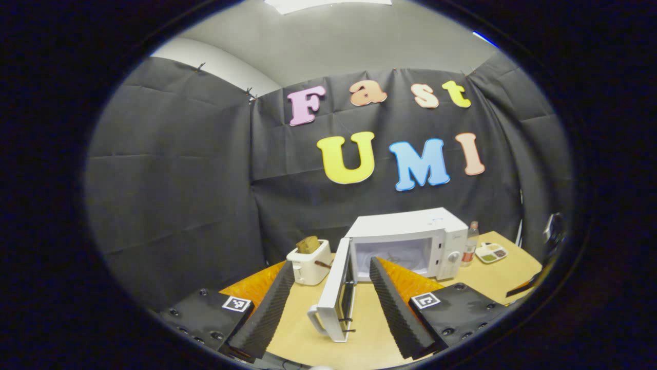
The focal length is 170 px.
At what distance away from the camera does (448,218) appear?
491 millimetres

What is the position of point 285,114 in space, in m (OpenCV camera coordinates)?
(-0.313, -0.609, 1.067)

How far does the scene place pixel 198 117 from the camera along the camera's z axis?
67.2 centimetres

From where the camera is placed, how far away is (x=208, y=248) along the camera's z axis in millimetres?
647

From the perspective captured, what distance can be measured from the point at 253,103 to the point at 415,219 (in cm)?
146.7

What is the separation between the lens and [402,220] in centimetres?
60.9

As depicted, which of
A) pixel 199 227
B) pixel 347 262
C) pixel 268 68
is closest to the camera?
pixel 347 262

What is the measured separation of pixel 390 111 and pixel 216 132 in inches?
43.84

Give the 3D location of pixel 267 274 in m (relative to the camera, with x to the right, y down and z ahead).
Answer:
(-0.048, 0.079, 0.108)

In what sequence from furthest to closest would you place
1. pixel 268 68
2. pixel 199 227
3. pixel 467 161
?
pixel 268 68, pixel 467 161, pixel 199 227

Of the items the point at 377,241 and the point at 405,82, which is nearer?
the point at 377,241

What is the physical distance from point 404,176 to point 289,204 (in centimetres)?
71.7

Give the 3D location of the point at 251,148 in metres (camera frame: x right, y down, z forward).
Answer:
(-0.549, -0.318, 1.066)

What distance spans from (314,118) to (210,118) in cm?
71.1

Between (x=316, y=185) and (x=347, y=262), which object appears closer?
(x=347, y=262)

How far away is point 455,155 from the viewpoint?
2.540 ft

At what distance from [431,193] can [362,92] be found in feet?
2.89

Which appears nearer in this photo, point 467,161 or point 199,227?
point 199,227

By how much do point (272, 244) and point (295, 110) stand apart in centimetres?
109.3

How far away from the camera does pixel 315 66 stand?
205.2 cm

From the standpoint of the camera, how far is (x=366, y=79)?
942mm

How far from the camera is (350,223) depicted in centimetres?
93.1

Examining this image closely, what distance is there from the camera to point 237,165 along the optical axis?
936mm
